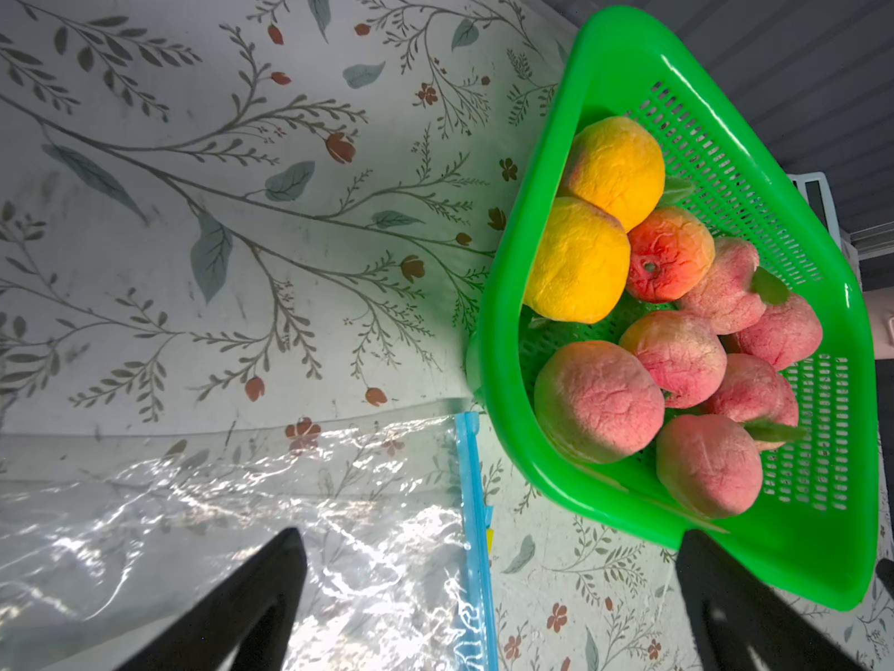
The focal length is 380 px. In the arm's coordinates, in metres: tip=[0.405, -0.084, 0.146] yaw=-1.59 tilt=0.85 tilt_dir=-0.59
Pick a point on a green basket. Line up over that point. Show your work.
Green basket: pixel (496, 325)
Going straight down, the gripper lands at: (372, 481)
Offset right in the picture ≈ 0.019 m
Offset up in the picture ≈ 0.062 m
Picture right, in the arm's axes = (cos(yaw), sin(yaw)) = (cos(-1.59), sin(-1.59)) = (-0.019, -1.000)
Picture up, in the arm's axes = (-sin(yaw), cos(yaw)) = (1.000, -0.019)
Move = offset right × picture right + offset up × picture up = 0.019 × (-0.019, -1.000) + 0.062 × (1.000, -0.019) = (0.062, -0.020) m
Target = tip + move = (0.405, -0.084) + (0.062, -0.020) = (0.467, -0.104) m
Length of the move = √(0.062² + (-0.020)²) = 0.065 m
Lined up to begin with (within 0.02 m)? 0.065 ≥ 0.02, so no
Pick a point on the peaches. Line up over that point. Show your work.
Peaches: pixel (597, 400)
Going straight down, the gripper lands at: (372, 481)
Offset right in the picture ≈ 0.100 m
Offset up in the picture ≈ 0.039 m
Picture right, in the arm's axes = (cos(yaw), sin(yaw)) = (cos(-1.59), sin(-1.59)) = (-0.019, -1.000)
Picture up, in the arm's axes = (-sin(yaw), cos(yaw)) = (1.000, -0.019)
Move = offset right × picture right + offset up × picture up = 0.100 × (-0.019, -1.000) + 0.039 × (1.000, -0.019) = (0.037, -0.101) m
Target = tip + move = (0.405, -0.084) + (0.037, -0.101) = (0.442, -0.185) m
Length of the move = √(0.037² + (-0.101)²) = 0.108 m
Lined up to begin with (within 0.02 m)? 0.108 ≥ 0.02, so no
